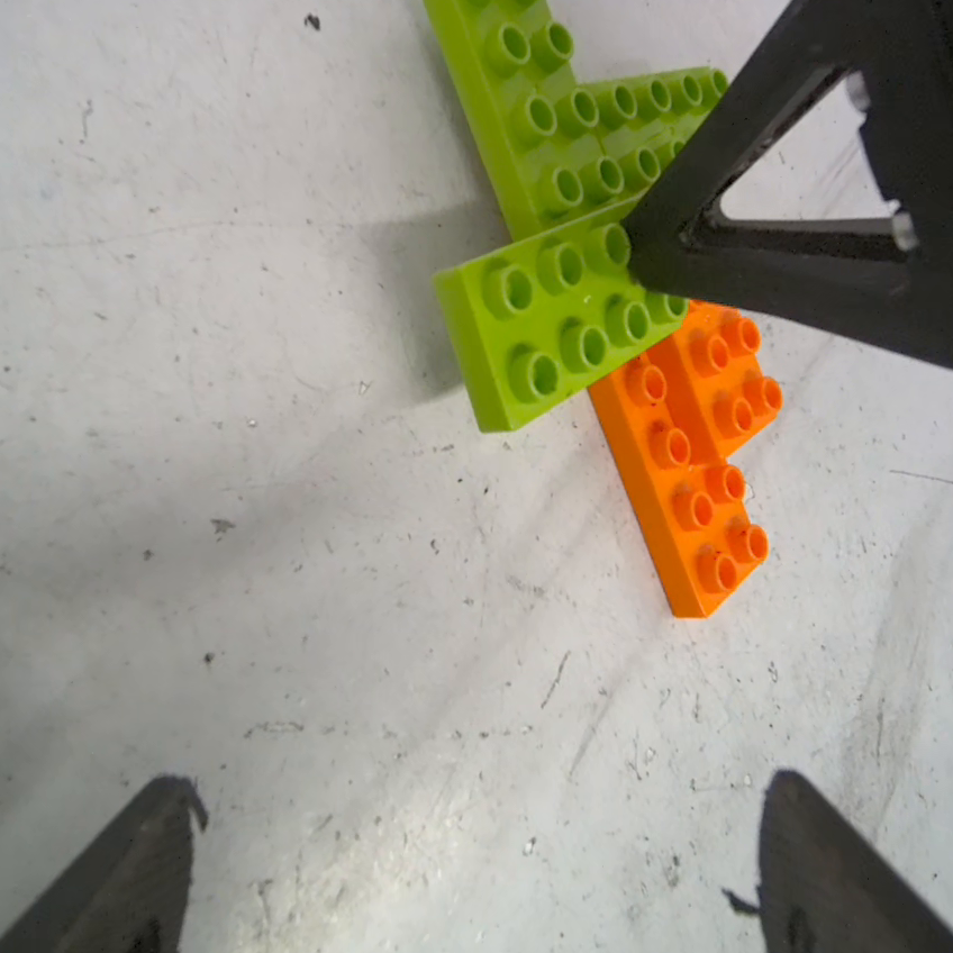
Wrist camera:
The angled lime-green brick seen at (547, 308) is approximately 0.030 metres in width.
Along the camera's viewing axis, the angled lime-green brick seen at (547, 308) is 0.153 metres out.
